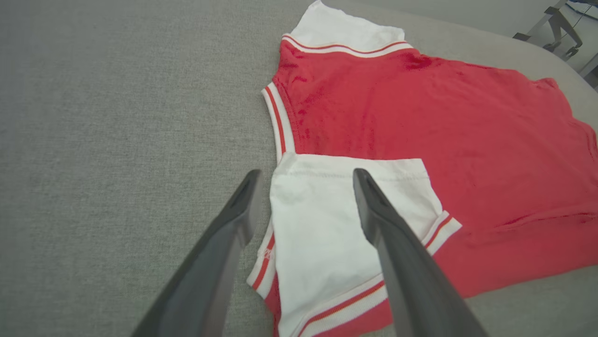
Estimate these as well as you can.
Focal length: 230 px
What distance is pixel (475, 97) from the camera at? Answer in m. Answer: Pixel (475, 97) sits about 0.273m away.
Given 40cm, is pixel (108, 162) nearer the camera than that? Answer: yes
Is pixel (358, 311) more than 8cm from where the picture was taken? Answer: yes
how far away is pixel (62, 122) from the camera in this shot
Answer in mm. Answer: Roughly 165mm.
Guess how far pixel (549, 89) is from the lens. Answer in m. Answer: Its depth is about 0.327m.
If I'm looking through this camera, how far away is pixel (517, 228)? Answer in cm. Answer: 19.9cm from the camera.
